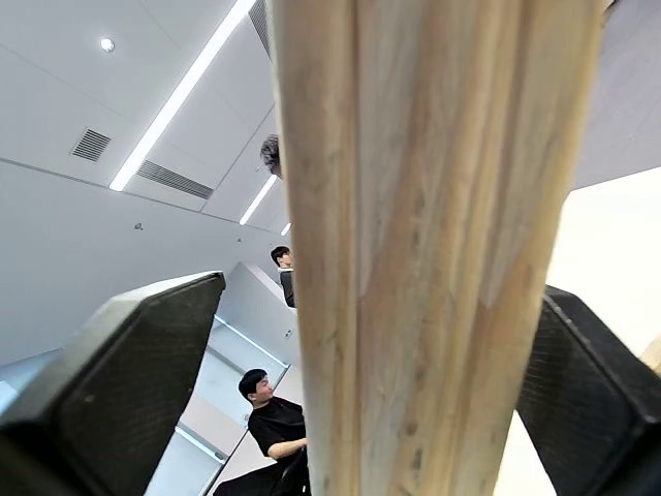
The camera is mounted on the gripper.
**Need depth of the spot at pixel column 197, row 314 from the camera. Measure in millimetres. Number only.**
83

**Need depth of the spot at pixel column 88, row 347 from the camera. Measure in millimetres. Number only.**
54

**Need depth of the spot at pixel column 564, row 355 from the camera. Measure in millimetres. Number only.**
62

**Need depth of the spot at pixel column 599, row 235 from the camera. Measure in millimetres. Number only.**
518

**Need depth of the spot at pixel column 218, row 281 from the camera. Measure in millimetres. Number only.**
96

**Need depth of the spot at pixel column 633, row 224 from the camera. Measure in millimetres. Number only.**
460

